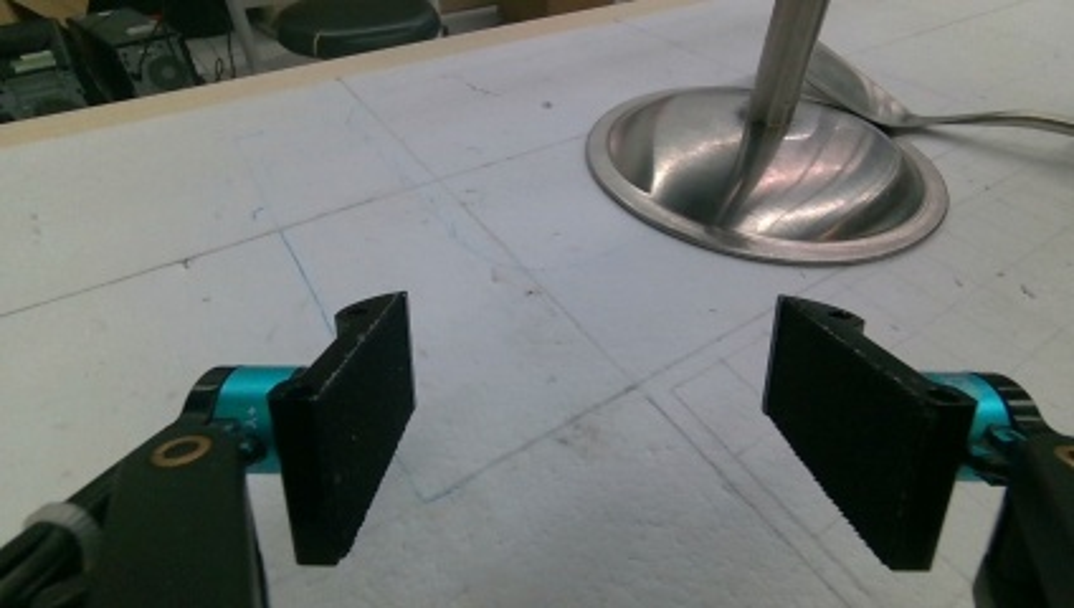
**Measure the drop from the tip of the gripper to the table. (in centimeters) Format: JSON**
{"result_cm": 3.8}

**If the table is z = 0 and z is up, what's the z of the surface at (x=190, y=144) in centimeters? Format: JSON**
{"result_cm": 0.0}

